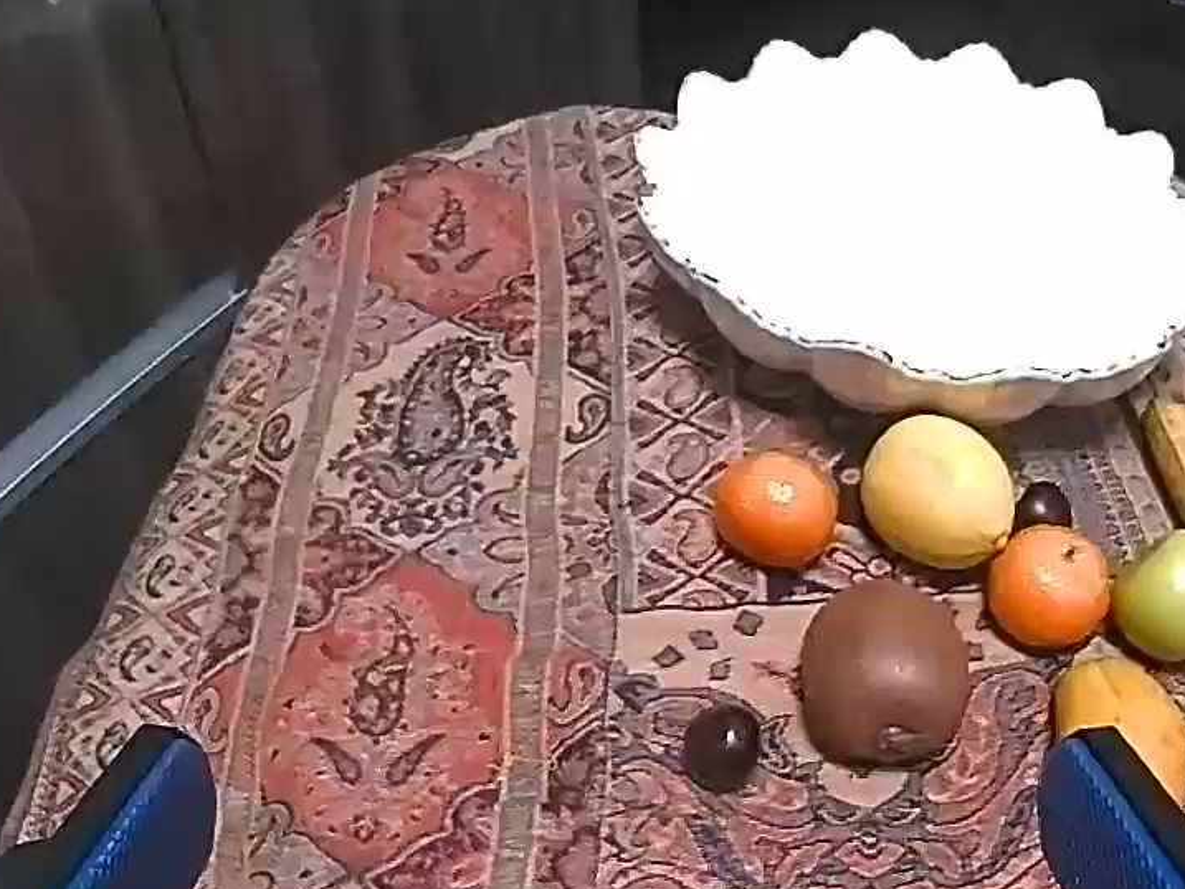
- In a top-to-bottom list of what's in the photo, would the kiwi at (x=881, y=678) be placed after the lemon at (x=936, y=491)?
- Yes
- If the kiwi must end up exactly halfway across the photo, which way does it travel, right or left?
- Left
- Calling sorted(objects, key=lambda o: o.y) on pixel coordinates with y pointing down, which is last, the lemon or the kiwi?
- The kiwi
